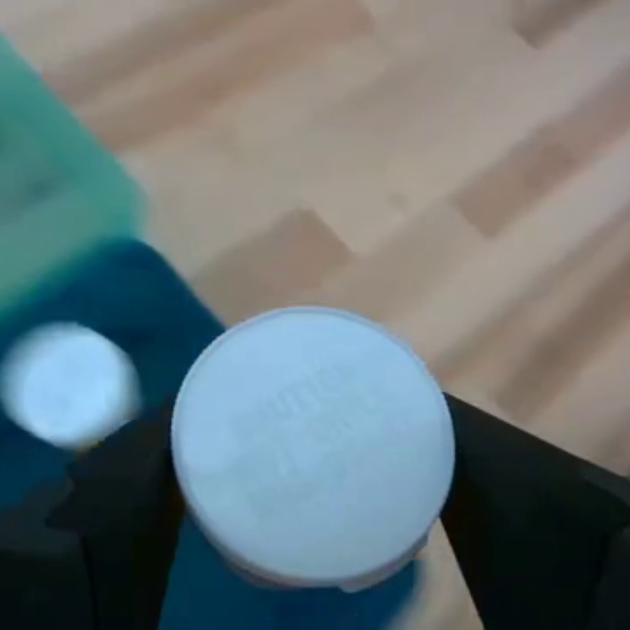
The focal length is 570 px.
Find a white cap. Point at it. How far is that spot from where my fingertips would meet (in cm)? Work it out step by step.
Where the fingertips would meet: pixel (302, 420), depth: about 11.0 cm
White cap: pixel (312, 436), depth: about 9.3 cm
Ahead = object depth - fingertip depth = 9.3 - 11.0 = -1.7 cm
Right of the fingertips: about 0.0 cm
Down from the fingertips: about 0.0 cm
Straight-line distance = sqrt(ahead^2 + right^2 + down^2) = sqrt((-1.7)^2 + 0.0^2 + 0.0^2) = 1.7 cm
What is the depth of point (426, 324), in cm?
32.2
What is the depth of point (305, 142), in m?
0.359
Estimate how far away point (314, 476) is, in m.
0.091
